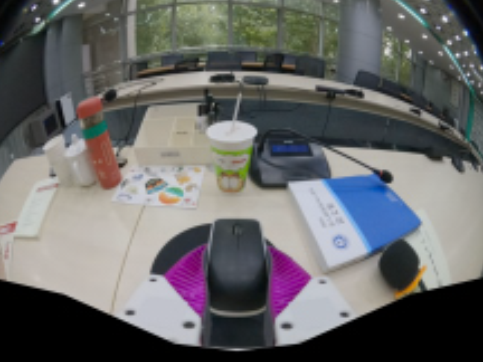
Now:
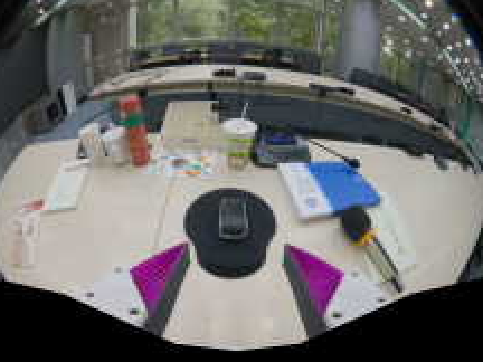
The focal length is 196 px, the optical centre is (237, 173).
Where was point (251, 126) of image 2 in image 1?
[248, 130]
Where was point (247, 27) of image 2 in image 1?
[247, 37]
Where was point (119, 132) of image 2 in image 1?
[82, 146]
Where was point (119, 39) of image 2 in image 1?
[118, 49]
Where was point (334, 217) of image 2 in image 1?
[370, 259]
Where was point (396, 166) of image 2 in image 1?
[423, 175]
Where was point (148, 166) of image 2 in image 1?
[117, 189]
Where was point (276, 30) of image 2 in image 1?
[276, 38]
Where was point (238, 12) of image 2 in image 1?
[237, 21]
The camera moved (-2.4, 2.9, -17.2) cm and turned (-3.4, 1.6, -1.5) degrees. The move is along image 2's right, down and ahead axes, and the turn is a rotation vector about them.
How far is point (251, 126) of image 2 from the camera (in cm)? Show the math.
Same point in image 1: (248, 130)
Lens distortion: small
Corrected for the turn = (248, 130) rotated by (3.4, -1.6, 1.5) degrees = (244, 118)
Disparity in y = 118 - 126 = -8 px, too small to triangulate
Depth by eye: about 52.3 cm
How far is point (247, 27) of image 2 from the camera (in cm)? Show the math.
Same point in image 1: (247, 37)
Lens distortion: too large to triangulate
Depth by eye: about 390.4 cm
